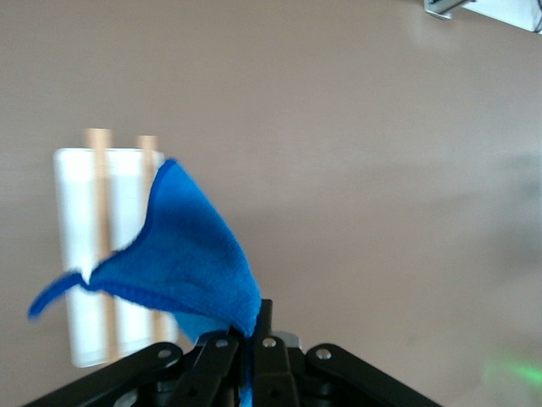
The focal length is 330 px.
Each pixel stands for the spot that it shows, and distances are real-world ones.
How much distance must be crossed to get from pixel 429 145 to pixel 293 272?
0.398 m

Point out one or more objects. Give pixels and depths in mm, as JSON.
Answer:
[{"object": "towel", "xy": [182, 255], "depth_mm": 188}, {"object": "rack", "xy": [77, 238], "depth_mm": 355}]

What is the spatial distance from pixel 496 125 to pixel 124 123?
829mm

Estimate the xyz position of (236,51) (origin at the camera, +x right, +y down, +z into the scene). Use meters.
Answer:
(-0.051, -0.217, 0.454)

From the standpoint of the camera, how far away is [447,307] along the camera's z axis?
0.693 meters

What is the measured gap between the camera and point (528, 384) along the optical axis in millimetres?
868

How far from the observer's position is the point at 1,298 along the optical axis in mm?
329

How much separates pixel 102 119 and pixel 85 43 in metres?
0.085

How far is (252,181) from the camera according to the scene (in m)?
0.467

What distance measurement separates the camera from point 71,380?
0.358 metres

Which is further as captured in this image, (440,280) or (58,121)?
(440,280)

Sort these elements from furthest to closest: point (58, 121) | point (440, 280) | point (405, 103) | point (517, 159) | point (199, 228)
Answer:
point (517, 159)
point (440, 280)
point (405, 103)
point (58, 121)
point (199, 228)

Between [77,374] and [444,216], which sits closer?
[77,374]

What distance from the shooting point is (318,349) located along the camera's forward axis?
11.4cm

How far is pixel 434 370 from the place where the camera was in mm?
672

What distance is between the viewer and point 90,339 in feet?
1.192

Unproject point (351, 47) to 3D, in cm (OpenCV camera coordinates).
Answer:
(13.2, -27.4, 55.8)

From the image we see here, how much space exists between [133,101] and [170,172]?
22.3 centimetres
